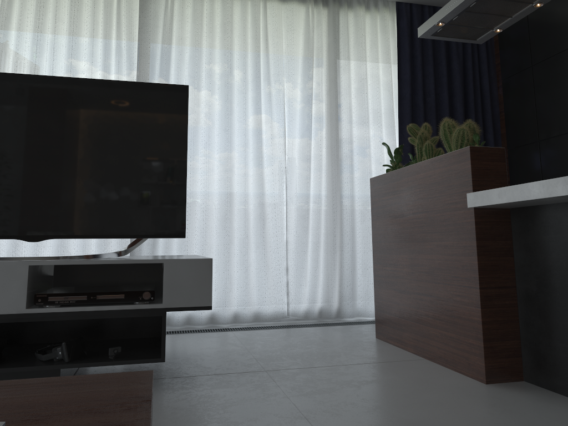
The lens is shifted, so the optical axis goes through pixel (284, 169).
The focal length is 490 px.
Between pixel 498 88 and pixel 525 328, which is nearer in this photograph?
pixel 525 328

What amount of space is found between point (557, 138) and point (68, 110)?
10.7 feet

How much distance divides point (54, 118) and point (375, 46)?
2729mm

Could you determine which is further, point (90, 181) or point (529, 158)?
point (529, 158)

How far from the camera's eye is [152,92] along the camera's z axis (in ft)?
7.30

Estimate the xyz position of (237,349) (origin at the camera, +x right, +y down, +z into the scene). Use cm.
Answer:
(-25, 97, 264)

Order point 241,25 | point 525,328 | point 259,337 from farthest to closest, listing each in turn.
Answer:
1. point 241,25
2. point 259,337
3. point 525,328

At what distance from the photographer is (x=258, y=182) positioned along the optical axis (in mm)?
3617

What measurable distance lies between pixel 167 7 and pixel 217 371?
8.59 ft

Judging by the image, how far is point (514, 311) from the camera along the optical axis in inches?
79.6

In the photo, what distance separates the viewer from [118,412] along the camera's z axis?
0.63m

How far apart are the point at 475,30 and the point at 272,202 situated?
1788mm

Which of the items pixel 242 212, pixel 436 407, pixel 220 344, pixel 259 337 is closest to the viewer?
pixel 436 407

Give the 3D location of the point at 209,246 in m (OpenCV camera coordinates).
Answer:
(-0.53, 0.55, 3.49)

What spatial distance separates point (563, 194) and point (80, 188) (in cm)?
184

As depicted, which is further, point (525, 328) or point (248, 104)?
point (248, 104)

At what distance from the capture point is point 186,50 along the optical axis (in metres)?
3.71

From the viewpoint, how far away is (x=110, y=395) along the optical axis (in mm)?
704

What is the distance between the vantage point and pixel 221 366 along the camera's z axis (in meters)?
2.27

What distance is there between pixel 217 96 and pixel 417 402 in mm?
2602

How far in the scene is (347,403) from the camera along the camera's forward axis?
1726 mm

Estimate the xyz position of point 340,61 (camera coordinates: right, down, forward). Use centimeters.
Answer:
(46, -88, 400)

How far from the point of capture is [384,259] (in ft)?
9.35
